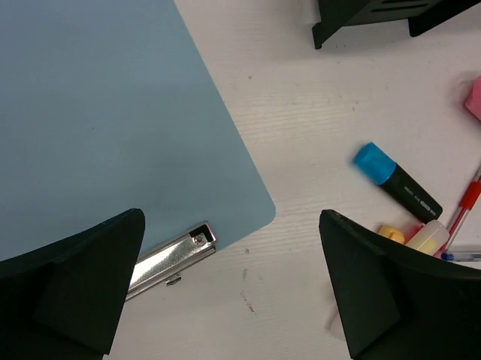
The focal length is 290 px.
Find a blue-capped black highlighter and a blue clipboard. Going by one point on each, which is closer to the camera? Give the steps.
Blue-capped black highlighter: at (383, 170), depth ≈ 26.2 cm
Blue clipboard: at (116, 121), depth ≈ 23.8 cm
Depths: 23.8 < 26.2
Closer to the camera: blue clipboard
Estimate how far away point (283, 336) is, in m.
0.28
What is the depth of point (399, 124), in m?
0.28
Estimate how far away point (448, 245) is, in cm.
29.8
